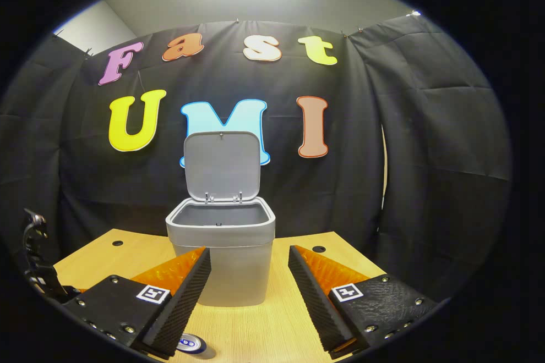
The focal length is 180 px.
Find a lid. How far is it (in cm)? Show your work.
Pixel: (221, 152)
Endpoints: (185, 166), (260, 166)
Apparent span = 260 - 185 = 75 px
Real span ≈ 19.1 cm
Distance from the camera = focal length · real span / apparent span = 180 · 19.1 / 75 = 45.8 cm
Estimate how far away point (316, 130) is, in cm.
67.2
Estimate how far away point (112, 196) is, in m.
0.647
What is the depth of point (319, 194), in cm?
72.9
